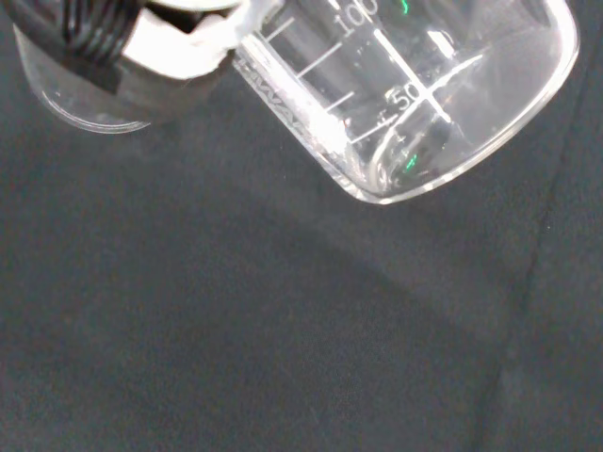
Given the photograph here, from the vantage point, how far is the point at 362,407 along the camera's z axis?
25.9 cm

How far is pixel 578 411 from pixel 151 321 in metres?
0.22

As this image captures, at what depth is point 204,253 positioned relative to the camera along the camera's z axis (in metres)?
0.25

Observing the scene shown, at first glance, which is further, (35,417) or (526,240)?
(526,240)

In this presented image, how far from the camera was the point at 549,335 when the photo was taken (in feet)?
1.00

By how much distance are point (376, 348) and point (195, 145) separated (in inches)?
4.95

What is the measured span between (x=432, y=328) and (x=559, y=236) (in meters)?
0.10

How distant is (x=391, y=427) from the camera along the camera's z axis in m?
0.26

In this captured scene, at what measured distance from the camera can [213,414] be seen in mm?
236

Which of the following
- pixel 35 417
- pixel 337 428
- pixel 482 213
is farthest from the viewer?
pixel 482 213

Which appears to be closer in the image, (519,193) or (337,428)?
(337,428)

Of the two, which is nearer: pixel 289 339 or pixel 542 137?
pixel 289 339

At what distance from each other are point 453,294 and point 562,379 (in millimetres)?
74

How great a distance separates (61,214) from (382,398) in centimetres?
16.1

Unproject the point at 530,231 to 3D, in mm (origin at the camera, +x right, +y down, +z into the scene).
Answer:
(124, 2, 318)

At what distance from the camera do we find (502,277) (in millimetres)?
303

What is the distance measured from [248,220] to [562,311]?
0.18m

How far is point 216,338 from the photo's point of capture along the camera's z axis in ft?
0.80

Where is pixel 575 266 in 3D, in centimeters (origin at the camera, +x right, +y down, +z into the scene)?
(15.0, 2.2, 32.2)

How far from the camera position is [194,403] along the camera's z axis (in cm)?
23.5

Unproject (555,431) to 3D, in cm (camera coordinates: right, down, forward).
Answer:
(12.6, 10.3, 29.1)

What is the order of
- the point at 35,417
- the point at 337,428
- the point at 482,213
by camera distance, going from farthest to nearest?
the point at 482,213 > the point at 337,428 > the point at 35,417

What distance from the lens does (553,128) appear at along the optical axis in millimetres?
343
